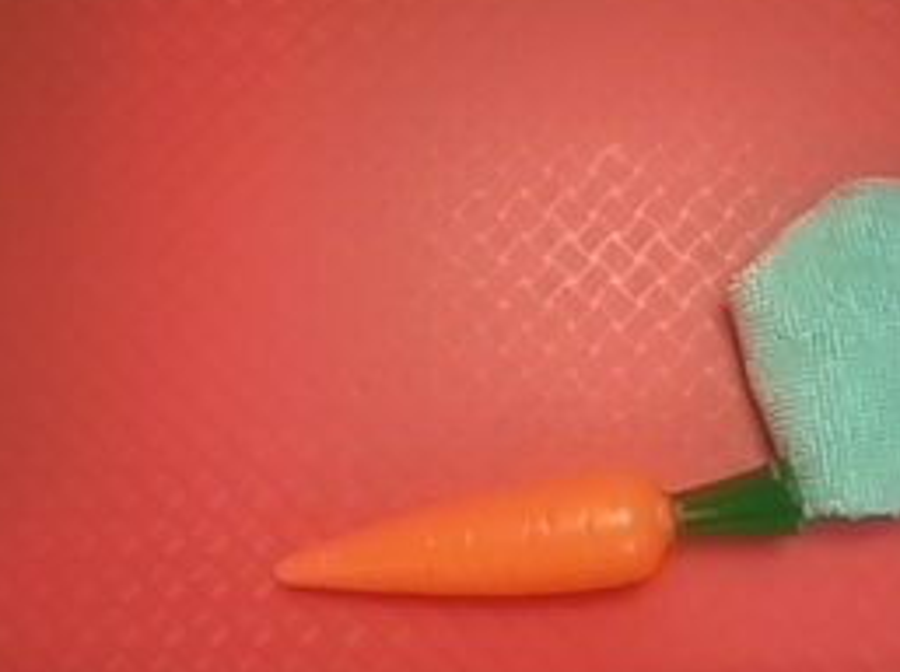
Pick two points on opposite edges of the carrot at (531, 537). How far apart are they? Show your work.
Real size ≈ 12.4 cm
Opposite edges: (277, 566), (799, 508)
Apparent size = √((799 - 277)² + (566 - 508)²) = 525 px
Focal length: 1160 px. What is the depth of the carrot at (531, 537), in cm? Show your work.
Depth = focal length · real size / apparent size = 1160 · 12.4 / 525 = 27.4 cm
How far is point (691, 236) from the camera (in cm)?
29.9
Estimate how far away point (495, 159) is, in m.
0.300
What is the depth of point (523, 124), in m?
0.301
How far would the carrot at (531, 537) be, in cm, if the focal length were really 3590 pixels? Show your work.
Depth = focal length · real size / apparent size = 3590 · 12.4 / 525 = 84.8 cm
